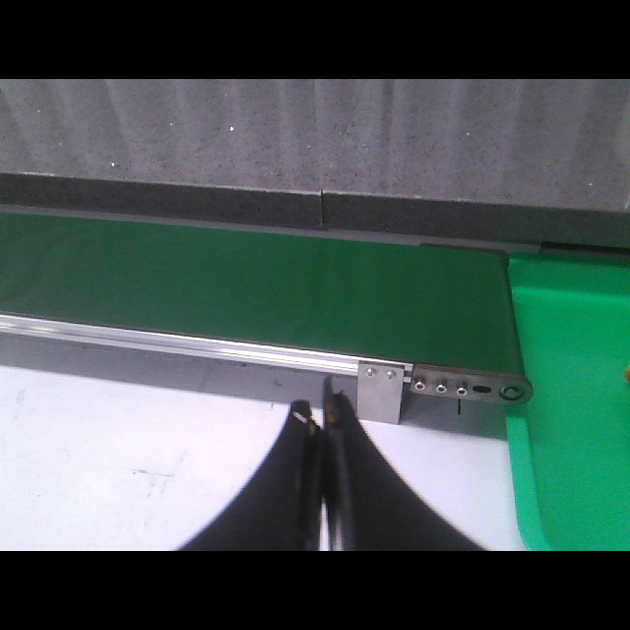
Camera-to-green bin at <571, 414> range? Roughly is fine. 39 centimetres
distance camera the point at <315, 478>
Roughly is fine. 9 centimetres
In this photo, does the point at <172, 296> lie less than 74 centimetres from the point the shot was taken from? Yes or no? Yes
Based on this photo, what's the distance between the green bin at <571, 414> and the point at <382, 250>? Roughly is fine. 21 centimetres
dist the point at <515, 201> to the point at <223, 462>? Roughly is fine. 35 centimetres
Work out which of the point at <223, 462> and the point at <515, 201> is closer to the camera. The point at <223, 462>
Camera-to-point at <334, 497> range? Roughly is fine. 9 centimetres
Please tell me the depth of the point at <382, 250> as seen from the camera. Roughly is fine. 45 centimetres
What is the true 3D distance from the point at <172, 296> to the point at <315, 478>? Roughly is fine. 35 centimetres
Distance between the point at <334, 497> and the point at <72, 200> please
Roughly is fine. 56 centimetres
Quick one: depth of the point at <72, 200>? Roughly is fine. 56 centimetres
